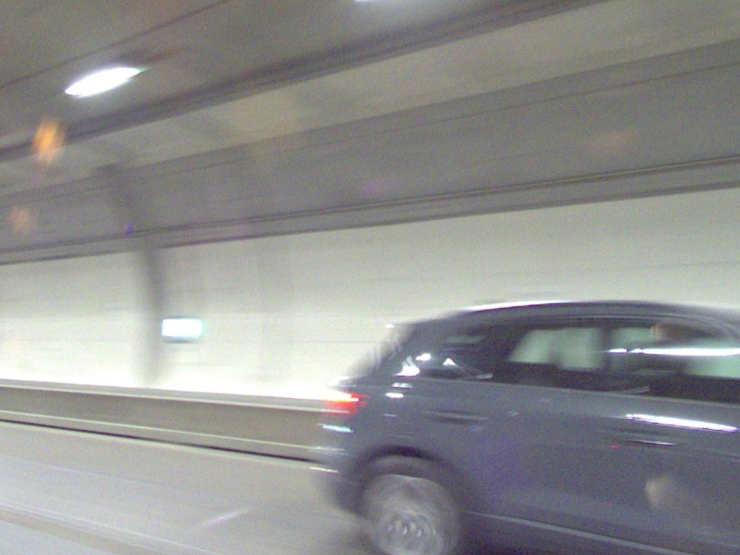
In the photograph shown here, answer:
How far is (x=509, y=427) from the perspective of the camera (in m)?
4.23

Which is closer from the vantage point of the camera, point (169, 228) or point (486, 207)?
point (486, 207)

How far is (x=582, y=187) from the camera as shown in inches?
448

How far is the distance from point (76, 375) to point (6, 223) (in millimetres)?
4274

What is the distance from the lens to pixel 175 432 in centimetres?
919

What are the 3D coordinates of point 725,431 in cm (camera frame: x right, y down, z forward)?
(159, 69, 377)

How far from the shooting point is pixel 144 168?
1519 centimetres

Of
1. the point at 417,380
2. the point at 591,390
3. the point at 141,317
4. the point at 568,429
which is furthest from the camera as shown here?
the point at 141,317

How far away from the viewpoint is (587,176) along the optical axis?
11291 mm

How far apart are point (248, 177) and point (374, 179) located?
101 inches

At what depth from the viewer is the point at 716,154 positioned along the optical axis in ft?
34.5

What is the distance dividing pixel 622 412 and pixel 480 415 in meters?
0.69

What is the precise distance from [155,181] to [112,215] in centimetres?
181

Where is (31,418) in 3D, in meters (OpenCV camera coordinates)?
(-4.96, 2.01, 10.81)

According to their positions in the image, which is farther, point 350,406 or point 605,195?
point 605,195

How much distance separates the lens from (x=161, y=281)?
1640 cm

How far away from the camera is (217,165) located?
1435 centimetres

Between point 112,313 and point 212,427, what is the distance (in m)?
9.37

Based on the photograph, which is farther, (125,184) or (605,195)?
(125,184)

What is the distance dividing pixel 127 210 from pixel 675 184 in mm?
10450

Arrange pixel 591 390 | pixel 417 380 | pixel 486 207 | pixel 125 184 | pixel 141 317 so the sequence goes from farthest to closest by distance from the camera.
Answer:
pixel 141 317 > pixel 125 184 > pixel 486 207 > pixel 417 380 > pixel 591 390

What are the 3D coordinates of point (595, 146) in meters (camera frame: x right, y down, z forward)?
(2.95, -1.68, 11.12)

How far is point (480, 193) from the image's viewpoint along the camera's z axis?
39.8 feet
